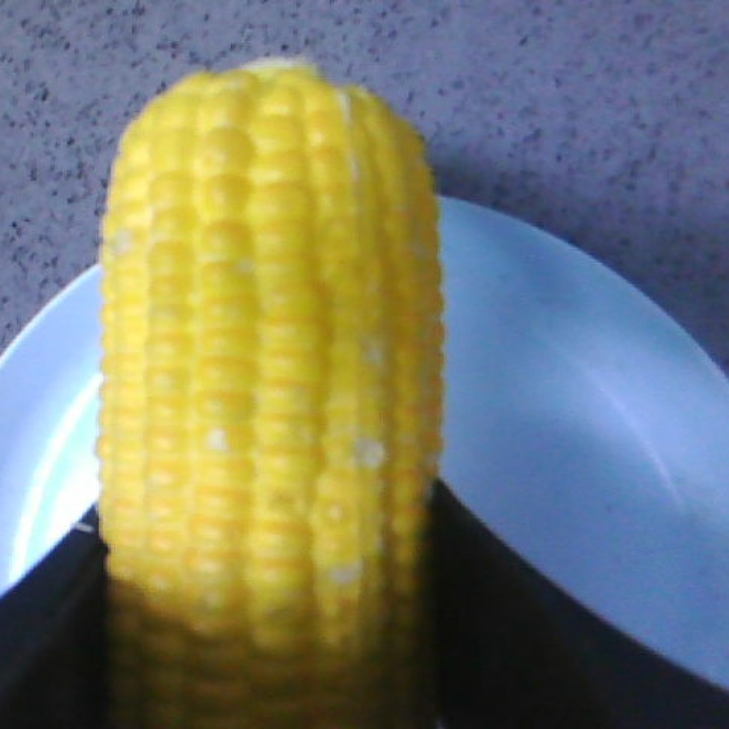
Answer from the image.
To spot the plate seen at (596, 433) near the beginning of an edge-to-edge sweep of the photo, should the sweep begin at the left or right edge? right
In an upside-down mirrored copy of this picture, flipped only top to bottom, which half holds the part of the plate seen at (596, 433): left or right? right
